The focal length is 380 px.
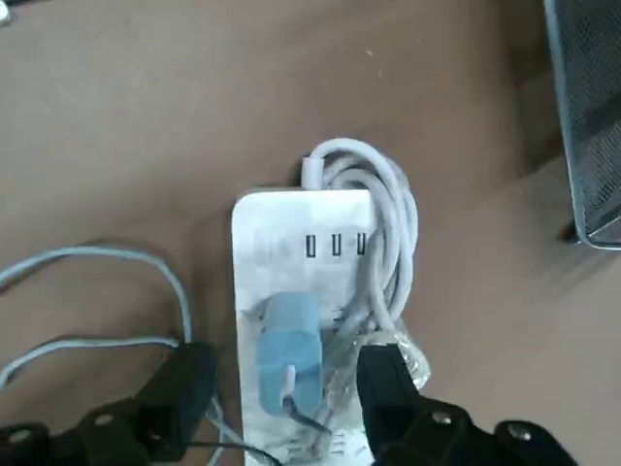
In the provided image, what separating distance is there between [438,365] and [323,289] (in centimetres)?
16.0

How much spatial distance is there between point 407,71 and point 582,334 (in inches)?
12.99

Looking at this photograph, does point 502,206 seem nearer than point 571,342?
Yes

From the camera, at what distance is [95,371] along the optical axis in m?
0.20

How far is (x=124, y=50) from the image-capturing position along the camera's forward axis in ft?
0.58

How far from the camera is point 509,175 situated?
0.970 ft

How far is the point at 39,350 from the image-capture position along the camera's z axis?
0.19m

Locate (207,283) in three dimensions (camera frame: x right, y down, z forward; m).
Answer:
(-0.061, 0.027, 0.215)

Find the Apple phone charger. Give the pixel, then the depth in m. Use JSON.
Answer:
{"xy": [288, 352], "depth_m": 0.149}

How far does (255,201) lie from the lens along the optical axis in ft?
0.61

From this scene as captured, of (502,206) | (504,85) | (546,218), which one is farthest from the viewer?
(546,218)

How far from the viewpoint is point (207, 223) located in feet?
0.68

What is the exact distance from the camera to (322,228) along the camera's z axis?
194 mm

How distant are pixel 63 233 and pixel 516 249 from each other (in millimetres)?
323

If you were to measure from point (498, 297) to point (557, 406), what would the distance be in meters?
0.17

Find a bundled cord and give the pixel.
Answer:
(379, 282)

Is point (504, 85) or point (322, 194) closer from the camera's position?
point (322, 194)

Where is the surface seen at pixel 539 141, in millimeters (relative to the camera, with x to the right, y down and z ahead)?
(184, -78, 302)

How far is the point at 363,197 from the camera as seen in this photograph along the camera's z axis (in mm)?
193
